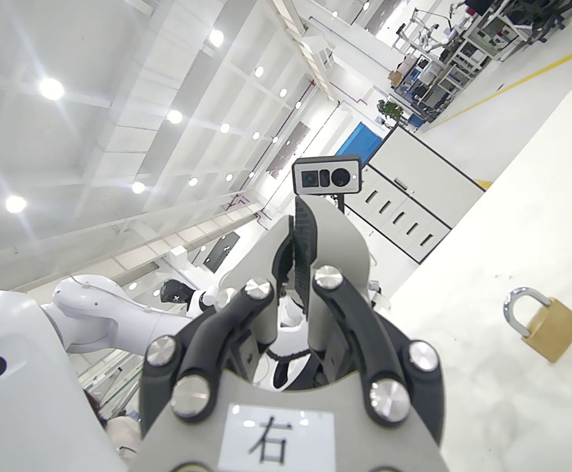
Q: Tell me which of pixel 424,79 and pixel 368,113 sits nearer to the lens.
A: Pixel 424,79.
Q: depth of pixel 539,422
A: 0.19 m.
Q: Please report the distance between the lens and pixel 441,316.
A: 0.39 m.
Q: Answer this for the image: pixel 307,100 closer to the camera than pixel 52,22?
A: No.
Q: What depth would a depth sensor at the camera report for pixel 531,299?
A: 0.27 m.
